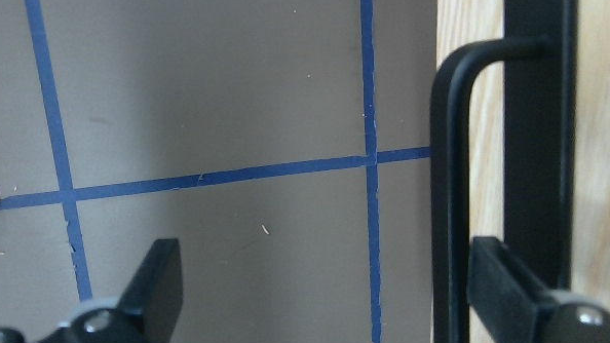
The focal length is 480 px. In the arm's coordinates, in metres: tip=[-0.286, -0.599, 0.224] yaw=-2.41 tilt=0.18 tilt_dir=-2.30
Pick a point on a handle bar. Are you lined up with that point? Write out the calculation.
Handle bar: at (451, 198)
Where the gripper would land: (260, 132)
Gap right in the picture ≈ 0.033 m
Gap up in the picture ≈ 0.022 m, after correcting for the viewing angle (in raw pixels, the point is below the landing spot)
Picture right, in the arm's axes = (cos(yaw), sin(yaw)) = (cos(-2.41), sin(-2.41)) = (-0.744, -0.668)
Picture up, in the arm's axes = (-sin(yaw), cos(yaw)) = (0.668, -0.744)
Move = gap right × picture right + gap up × picture up = 0.033 × (-0.744, -0.668) + 0.022 × (0.668, -0.744) = (-0.010, -0.038) m
New position = tip + move = (-0.286, -0.599) + (-0.010, -0.038) = (-0.296, -0.637) m
Distance to move = √((-0.010)² + (-0.038)²) = 0.039 m
Lined up (within 0.02 m)? 0.039 ≥ 0.02, so no
